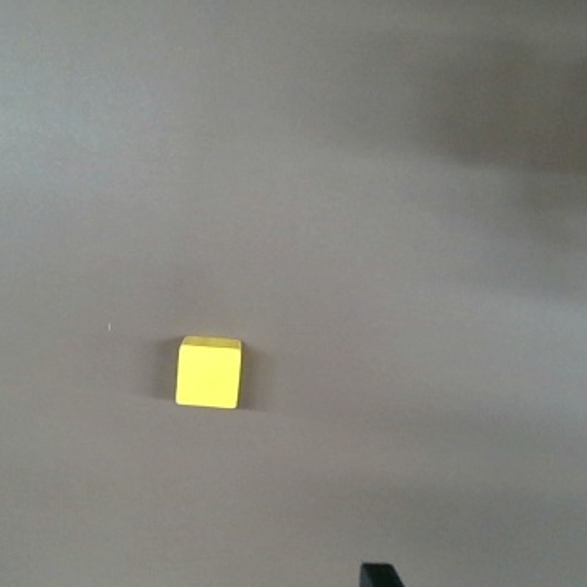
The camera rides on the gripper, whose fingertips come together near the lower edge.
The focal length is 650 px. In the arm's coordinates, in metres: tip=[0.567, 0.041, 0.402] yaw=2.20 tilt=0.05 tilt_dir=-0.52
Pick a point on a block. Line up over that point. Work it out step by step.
Block: at (211, 375)
Spot straight below the gripper: (222, 357)
Offset right in the image: about -0.008 m
Offset up in the image: about -0.015 m
Image right, in the arm's axes = (cos(yaw), sin(yaw)) = (cos(2.20), sin(2.20)) = (-0.589, 0.808)
Image up, in the arm's axes = (-sin(yaw), cos(yaw)) = (-0.808, -0.589)
Move = offset right * image right + offset up * image up = -0.008 * (-0.589, 0.808) + (-0.015) * (-0.808, -0.589) = (0.017, 0.002) m
Target = tip + move = (0.567, 0.041) + (0.017, 0.002) = (0.584, 0.043) m
Distance to move = sqrt(0.017^2 + 0.002^2) = 0.017 m
Lined up before the move (within 0.02 m)? 0.017 < 0.02, so yes
